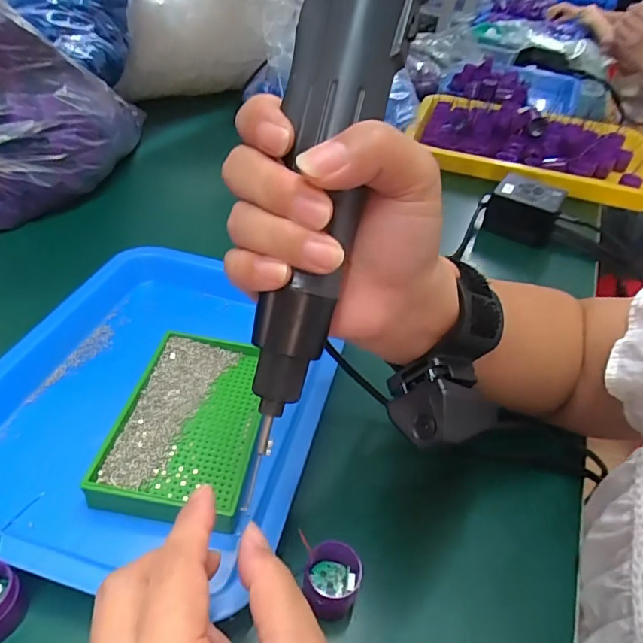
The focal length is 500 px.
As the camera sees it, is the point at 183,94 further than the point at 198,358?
Yes

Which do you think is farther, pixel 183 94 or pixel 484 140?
pixel 183 94

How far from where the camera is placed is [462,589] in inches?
11.90

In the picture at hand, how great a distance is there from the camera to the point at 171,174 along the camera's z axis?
674 mm

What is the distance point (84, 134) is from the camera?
0.516 m

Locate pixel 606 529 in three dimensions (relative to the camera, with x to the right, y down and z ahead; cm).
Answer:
(15.6, 11.4, 27.7)

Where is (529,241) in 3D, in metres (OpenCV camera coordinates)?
(0.257, -0.100, 0.614)

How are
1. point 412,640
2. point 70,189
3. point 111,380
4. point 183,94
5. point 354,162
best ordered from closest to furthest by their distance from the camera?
1. point 354,162
2. point 412,640
3. point 111,380
4. point 70,189
5. point 183,94

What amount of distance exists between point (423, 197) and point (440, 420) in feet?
0.336

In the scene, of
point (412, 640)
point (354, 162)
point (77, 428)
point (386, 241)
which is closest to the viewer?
point (354, 162)

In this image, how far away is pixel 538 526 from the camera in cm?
32.4

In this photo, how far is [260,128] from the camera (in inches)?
7.27

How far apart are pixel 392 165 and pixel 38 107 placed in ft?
1.472

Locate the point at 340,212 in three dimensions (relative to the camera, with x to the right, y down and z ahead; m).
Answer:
(0.007, -0.042, 0.189)

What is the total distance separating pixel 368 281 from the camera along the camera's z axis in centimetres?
20.8

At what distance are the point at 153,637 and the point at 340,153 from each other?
0.169m

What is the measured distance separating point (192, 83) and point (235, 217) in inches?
31.51

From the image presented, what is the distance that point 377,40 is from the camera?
18.8 centimetres

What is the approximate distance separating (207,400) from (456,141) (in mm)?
614

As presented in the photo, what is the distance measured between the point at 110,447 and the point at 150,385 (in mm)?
53

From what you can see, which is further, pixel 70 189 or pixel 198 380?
pixel 70 189

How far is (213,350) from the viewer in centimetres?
38.2

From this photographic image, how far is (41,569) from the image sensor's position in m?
0.246
